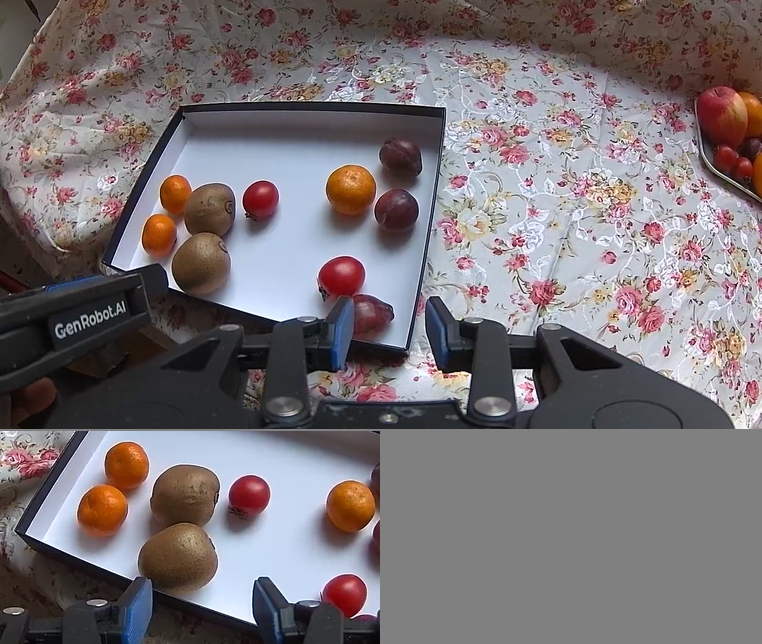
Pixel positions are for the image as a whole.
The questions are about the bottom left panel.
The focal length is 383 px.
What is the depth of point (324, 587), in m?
0.27
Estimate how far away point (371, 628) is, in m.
0.09
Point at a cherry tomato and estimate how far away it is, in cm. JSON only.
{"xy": [250, 496], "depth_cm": 29.8}
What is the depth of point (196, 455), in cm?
35.1
